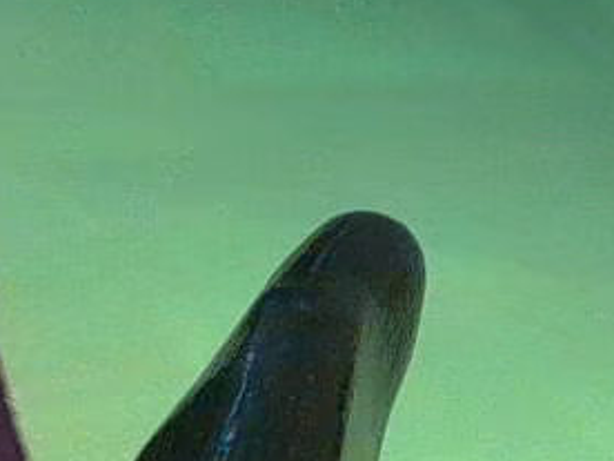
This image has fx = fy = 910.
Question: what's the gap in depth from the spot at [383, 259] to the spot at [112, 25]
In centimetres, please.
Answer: 30.4 cm

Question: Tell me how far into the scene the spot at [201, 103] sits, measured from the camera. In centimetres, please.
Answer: 36.2 cm

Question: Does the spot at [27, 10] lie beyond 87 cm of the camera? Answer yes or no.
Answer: no

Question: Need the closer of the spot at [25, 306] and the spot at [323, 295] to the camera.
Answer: the spot at [323, 295]

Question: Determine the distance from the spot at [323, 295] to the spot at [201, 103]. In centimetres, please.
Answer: 29.3 cm

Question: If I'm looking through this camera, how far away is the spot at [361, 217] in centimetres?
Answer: 9.8 cm

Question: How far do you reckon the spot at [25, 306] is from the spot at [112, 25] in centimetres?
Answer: 16.6 cm

